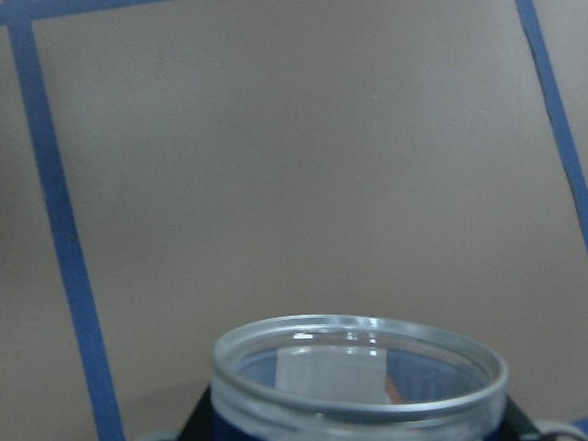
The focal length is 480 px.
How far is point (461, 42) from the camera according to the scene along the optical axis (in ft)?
0.745

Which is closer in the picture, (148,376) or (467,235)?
(148,376)

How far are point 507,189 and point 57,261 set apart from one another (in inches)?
8.15

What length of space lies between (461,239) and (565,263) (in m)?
0.056

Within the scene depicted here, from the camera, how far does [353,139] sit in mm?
218

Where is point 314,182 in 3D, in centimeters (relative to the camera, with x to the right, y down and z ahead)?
(0.9, -1.7, 21.5)

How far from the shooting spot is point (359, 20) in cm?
22.2

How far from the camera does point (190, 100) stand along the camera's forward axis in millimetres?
211

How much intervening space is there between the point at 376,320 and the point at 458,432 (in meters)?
0.090

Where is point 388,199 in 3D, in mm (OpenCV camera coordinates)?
(44, -10, 222)

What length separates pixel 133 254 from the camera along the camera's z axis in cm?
20.4

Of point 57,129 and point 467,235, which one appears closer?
point 57,129

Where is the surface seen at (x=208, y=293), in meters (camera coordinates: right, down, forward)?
(-0.036, 0.031, 0.207)

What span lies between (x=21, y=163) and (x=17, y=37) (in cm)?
5.5

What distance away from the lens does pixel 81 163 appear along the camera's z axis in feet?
0.673

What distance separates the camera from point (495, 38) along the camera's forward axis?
0.230 meters

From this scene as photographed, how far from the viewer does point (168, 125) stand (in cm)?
20.9

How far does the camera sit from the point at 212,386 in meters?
0.142

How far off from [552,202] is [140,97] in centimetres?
20.1

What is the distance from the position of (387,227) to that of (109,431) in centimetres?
14.8

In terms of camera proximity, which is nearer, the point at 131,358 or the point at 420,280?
the point at 131,358
